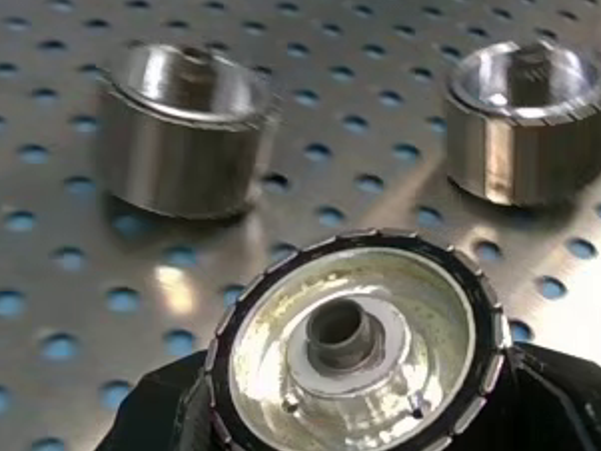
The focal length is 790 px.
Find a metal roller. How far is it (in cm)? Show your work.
Position in the image: (530, 104)
Edge pixels: (530, 44), (530, 204)
Size in pixels = 204 - 44 = 160 px
Actual size ≈ 3.5 cm
Depth = focal length × actual size / size in pixels = 790 × 3.5 / 160 = 17.3 cm
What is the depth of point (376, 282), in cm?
11.1
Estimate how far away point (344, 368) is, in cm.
9.9
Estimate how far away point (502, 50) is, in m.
0.17
